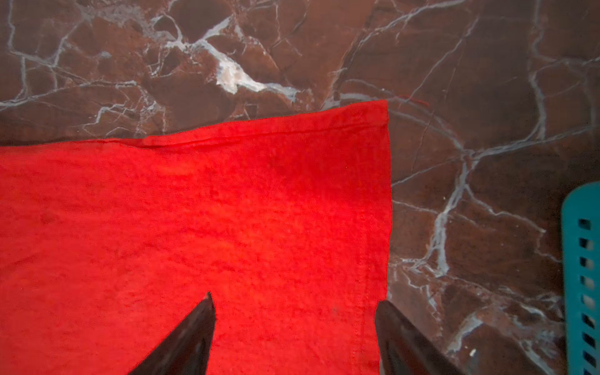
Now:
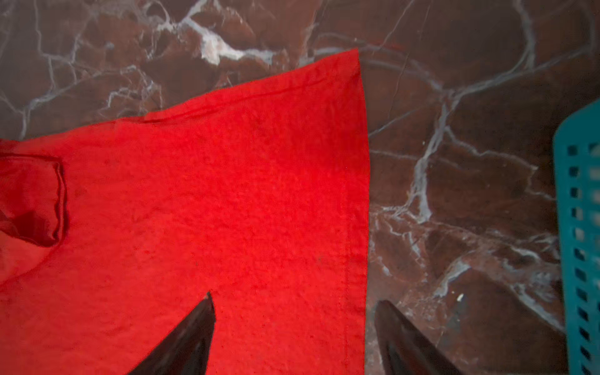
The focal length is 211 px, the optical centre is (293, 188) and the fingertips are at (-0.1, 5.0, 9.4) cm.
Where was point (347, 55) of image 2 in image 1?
[376, 105]
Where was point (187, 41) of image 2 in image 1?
[201, 64]
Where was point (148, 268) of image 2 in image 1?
[131, 313]
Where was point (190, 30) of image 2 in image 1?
[205, 53]
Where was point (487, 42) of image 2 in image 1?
[505, 110]
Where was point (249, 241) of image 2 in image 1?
[257, 287]
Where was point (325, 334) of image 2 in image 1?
out of view
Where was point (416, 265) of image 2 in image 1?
[432, 319]
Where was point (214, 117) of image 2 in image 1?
[227, 150]
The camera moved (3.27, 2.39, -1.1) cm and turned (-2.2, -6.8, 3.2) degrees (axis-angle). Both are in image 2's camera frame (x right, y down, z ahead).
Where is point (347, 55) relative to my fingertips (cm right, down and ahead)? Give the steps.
Match in image 1: (376, 105)
Lens distortion: small
Corrected for the turn = (376, 105) rotated by (2.2, 6.8, -3.2) degrees = (403, 85)
Shift in x = 403 - 347 = 56 px
Pixels from centre = 403 - 293 = 110 px
Depth = (focal length * move right - pixels from centre * move ahead) / shift = (211 * 3.27 - 110 * (-1.1)) / 56 = (689.97 - (-121)) / 56 = 810.97 / 56 = 14.5 cm
Right of the camera ~ 3.7 cm
Down from the camera ~ -8.6 cm
From the fingertips = (right, down, depth) - fingertips = (3.7, -8.6, 14.5) - (-0.1, 5.0, 9.4) = (3.8, -13.6, 5.1) cm
Between the fingers? no
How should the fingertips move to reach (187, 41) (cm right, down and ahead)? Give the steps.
Match in image 1: (201, 64)
Lens distortion: small
Corrected for the turn = (201, 64) rotated by (2.2, 6.8, -3.2) degrees = (221, 63)
Shift in x = 221 - 187 = 34 px
Pixels from centre = 221 - 293 = -72 px
Depth = (focal length * move right - pixels from centre * move ahead) / shift = (211 * 3.27 - (-72) * (-1.1)) / 34 = (689.97 - 79.2) / 34 = 610.77 / 34 = 18.0 cm
Right of the camera ~ -9.0 cm
Down from the camera ~ -11.8 cm
From the fingertips = (right, down, depth) - fingertips = (-9.0, -11.8, 18.0) - (-0.1, 5.0, 9.4) = (-8.9, -16.8, 8.6) cm
Between the fingers? no
